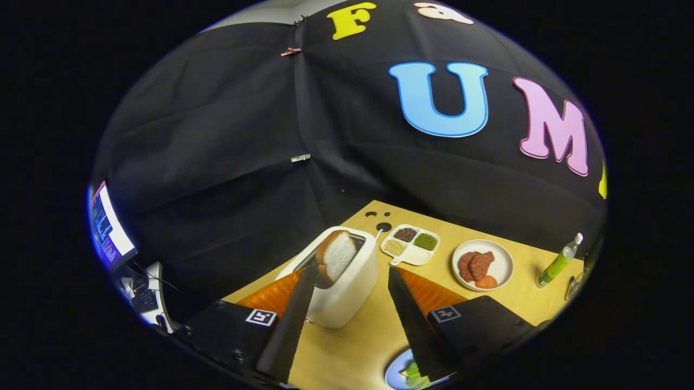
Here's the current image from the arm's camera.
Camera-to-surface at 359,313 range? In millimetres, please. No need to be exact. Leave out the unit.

333

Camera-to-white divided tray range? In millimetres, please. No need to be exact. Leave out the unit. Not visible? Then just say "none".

474

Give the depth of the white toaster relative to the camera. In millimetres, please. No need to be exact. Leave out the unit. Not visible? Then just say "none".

251

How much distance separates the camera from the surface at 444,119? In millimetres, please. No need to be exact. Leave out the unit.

457

